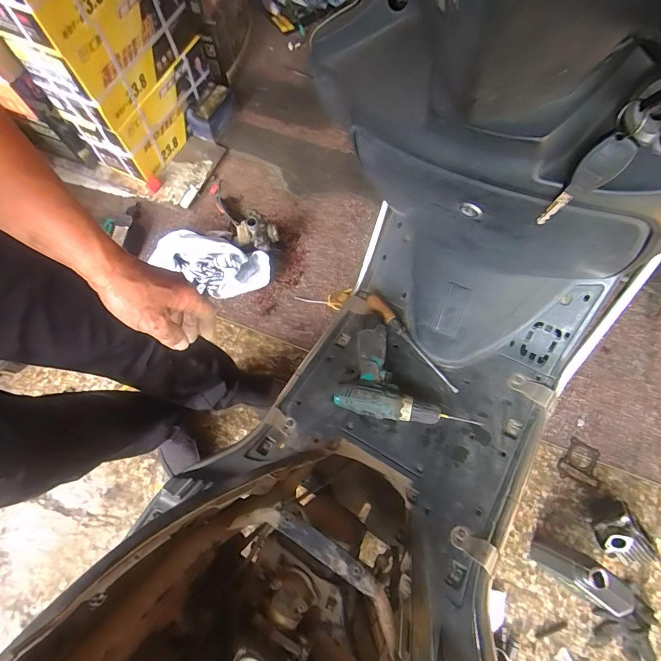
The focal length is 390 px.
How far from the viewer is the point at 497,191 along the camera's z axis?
1.078ft

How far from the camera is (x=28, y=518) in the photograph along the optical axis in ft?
2.926

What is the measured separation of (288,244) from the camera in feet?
3.710

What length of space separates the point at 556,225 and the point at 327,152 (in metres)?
1.005

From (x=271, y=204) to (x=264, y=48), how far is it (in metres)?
0.643

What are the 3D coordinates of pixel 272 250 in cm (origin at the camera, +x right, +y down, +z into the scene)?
(-15.9, -22.1, 106.8)

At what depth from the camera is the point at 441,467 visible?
0.666m

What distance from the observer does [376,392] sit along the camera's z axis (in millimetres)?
685

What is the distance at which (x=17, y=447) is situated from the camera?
0.489 metres

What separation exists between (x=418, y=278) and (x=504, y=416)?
29.4cm

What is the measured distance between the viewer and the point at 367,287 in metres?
0.843

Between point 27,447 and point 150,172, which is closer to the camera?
point 27,447

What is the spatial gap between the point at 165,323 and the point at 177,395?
0.437 meters

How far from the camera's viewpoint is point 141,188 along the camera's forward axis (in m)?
1.151

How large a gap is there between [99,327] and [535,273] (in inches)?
22.58

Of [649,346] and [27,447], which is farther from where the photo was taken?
[649,346]

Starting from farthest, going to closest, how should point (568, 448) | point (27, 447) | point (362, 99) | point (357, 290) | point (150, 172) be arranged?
point (150, 172) → point (568, 448) → point (357, 290) → point (27, 447) → point (362, 99)

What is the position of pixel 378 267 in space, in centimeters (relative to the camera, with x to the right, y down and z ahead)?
(10.4, -13.6, 82.9)

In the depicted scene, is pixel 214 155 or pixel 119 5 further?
pixel 214 155

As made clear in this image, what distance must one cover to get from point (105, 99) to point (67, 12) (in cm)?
17.4

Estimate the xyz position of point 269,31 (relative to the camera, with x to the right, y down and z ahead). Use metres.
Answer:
(-0.213, -1.048, 1.351)

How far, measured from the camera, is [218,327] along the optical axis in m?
1.043

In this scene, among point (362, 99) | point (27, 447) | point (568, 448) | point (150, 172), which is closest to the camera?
point (362, 99)
